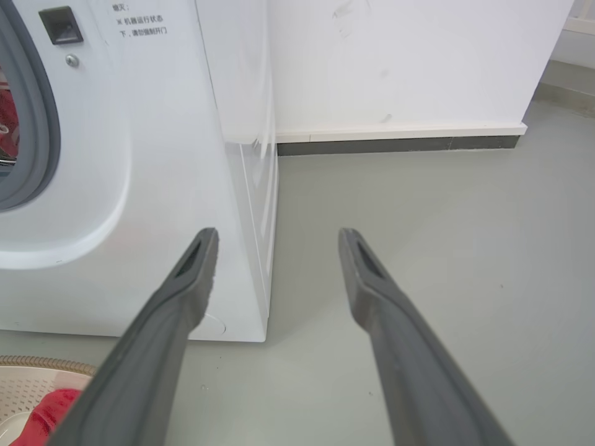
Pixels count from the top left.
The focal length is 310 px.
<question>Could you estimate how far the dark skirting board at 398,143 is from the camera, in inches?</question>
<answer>34.7 inches</answer>
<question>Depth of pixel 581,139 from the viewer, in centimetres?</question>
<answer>91.0 centimetres</answer>
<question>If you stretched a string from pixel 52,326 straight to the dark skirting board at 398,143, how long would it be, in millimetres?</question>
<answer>902 millimetres</answer>
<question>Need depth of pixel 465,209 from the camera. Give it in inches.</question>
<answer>28.6 inches</answer>
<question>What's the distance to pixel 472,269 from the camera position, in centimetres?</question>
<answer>61.2 centimetres</answer>
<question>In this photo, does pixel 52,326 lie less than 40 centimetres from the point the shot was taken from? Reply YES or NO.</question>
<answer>NO</answer>
